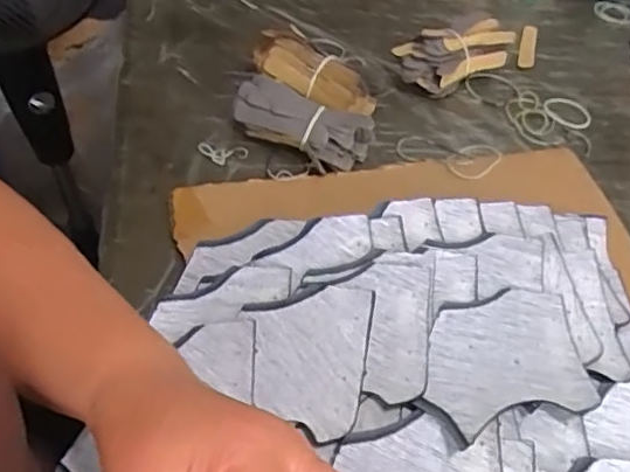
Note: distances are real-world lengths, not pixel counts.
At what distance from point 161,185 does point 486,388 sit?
303 mm

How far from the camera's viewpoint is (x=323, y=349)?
41.2 cm

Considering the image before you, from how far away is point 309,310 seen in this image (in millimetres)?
429

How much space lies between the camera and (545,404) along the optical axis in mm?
384

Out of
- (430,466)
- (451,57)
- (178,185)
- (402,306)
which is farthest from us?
(451,57)

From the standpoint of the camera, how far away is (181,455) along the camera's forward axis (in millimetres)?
256

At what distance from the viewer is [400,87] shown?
654mm

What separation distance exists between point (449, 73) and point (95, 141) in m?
0.539

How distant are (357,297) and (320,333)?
1.37 inches

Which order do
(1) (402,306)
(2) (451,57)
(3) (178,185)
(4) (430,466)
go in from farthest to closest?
(2) (451,57) > (3) (178,185) > (1) (402,306) > (4) (430,466)

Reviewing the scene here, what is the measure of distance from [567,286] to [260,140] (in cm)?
28.5

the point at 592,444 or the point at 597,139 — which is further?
the point at 597,139

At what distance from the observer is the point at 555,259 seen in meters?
0.468

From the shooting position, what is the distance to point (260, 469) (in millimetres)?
247

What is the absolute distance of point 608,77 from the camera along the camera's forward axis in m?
0.709

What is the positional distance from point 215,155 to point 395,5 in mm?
338

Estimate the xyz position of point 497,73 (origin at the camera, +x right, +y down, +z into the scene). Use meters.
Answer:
(0.189, -0.169, 0.682)

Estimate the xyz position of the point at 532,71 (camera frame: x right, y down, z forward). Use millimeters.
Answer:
(235, -177, 709)

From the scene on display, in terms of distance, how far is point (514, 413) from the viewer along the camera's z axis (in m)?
0.385

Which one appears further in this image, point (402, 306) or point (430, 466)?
point (402, 306)

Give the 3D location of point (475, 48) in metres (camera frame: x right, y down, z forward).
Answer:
(0.159, -0.186, 0.653)

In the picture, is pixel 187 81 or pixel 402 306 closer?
pixel 402 306

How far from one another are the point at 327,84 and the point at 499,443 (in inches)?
13.93
